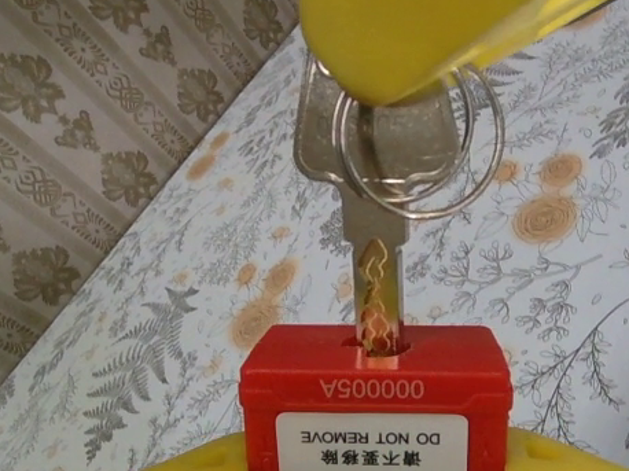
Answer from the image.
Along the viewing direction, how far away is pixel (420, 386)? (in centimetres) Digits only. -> 7.2
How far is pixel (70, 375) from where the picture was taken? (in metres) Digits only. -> 0.498
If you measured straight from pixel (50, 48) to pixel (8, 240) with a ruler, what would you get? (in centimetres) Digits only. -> 20.2
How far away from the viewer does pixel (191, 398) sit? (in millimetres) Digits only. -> 395
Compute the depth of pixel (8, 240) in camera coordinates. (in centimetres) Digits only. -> 58.0
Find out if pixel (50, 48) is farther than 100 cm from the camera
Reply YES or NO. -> NO
